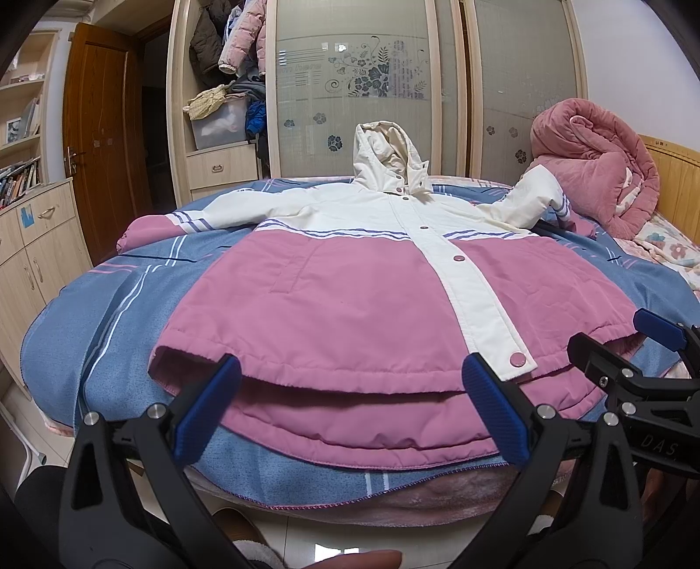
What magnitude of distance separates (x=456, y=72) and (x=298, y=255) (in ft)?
4.37

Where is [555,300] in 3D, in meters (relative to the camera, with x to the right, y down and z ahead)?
(0.236, 0.024, 0.244)

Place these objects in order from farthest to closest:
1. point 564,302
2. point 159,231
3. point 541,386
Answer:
point 159,231 → point 564,302 → point 541,386

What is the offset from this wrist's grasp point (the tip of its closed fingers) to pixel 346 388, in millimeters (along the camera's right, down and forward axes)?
(-2, 40, 46)

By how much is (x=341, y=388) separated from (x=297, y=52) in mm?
1360

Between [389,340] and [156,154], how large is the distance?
2543 millimetres

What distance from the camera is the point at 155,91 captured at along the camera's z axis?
137.5cm

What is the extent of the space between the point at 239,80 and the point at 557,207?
1487 millimetres

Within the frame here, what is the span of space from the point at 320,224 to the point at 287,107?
951 mm

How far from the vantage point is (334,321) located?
0.740 ft

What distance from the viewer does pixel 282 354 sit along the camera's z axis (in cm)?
19.2

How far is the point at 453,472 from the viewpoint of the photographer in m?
0.17

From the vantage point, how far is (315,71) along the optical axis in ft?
3.15

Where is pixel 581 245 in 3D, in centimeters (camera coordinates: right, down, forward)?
(51.8, -7.5, 43.6)

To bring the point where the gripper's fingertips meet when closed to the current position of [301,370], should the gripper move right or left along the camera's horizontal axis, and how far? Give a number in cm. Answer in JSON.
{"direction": "left", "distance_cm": 3.4}

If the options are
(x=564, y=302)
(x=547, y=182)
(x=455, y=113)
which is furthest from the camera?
(x=455, y=113)

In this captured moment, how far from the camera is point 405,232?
0.45 metres

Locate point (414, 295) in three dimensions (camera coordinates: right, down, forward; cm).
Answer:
(6.3, 1.6, 25.8)

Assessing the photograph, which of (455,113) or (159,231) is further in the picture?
(455,113)

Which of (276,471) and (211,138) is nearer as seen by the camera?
(276,471)

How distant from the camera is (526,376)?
7.46 inches

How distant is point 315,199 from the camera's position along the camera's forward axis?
56.6cm

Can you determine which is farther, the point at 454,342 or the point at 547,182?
the point at 547,182

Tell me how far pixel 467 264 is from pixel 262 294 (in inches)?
9.67

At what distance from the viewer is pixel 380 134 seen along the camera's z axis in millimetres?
775

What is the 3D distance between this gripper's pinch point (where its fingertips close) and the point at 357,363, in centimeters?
6.5

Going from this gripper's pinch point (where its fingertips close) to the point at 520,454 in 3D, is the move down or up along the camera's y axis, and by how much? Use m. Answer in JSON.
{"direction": "down", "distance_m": 0.019}
